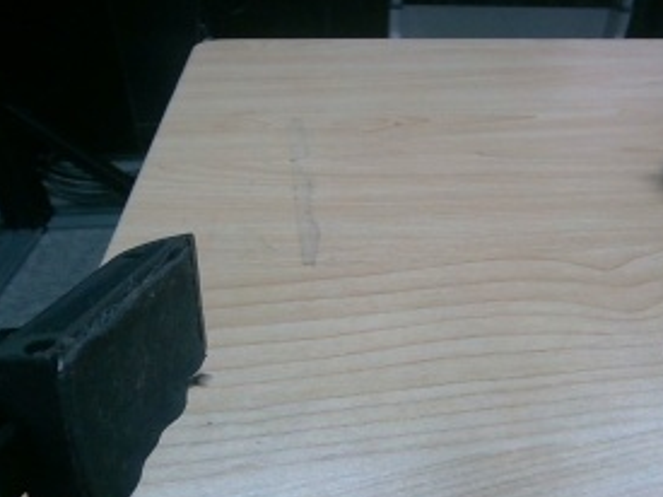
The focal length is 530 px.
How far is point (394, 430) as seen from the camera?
0.150m

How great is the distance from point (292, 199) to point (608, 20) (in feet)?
5.308

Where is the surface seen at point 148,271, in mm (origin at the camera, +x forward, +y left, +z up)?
(81, 27, -3)

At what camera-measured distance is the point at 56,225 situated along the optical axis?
1.204m

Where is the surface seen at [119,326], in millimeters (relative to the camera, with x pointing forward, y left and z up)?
(71, 27, -10)

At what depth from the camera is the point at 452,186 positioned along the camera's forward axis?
263 millimetres

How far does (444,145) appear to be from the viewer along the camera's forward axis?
302 millimetres

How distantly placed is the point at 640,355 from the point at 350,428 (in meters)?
0.101

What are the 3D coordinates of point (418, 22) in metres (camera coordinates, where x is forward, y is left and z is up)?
(1.476, -0.251, 0.647)

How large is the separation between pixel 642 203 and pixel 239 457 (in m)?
0.221

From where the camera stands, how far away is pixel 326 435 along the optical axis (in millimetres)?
150

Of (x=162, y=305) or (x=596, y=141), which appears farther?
(x=596, y=141)

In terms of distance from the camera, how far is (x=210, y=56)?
442 millimetres

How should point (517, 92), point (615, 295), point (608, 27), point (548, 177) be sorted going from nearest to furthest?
point (615, 295) < point (548, 177) < point (517, 92) < point (608, 27)

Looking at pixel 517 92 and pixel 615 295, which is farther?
pixel 517 92

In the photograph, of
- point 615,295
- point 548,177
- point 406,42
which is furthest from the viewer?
point 406,42

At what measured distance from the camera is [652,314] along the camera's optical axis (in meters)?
0.183

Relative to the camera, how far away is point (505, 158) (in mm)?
289

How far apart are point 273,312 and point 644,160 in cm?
23.4

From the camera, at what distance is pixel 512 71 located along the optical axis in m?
0.419

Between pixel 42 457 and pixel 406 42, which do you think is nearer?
pixel 42 457

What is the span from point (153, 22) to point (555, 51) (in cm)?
99.8
